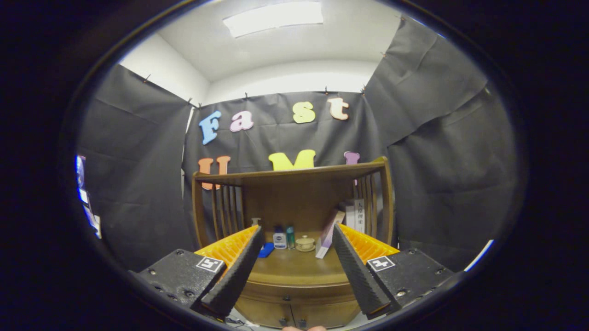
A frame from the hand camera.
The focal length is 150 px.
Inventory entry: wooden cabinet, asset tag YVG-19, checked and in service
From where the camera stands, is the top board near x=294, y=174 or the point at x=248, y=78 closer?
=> the top board near x=294, y=174
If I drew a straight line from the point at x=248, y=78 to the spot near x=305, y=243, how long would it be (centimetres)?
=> approx. 257cm
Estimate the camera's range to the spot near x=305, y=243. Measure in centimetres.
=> approx. 56cm
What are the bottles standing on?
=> They are standing on a wooden shelf.
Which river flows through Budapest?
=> The Danube
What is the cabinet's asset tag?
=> YVG-19
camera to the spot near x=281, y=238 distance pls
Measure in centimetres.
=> approx. 61cm
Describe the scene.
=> A gripper with two dark and orange jaws faces a wooden shelf unit holding small bottles, a little pot and some upright books or boxes. Dark sheeting covers the walls, and large colorful letters hang on it. A bright light panel is on the white ceiling.
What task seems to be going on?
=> Handling items on a wooden shelf
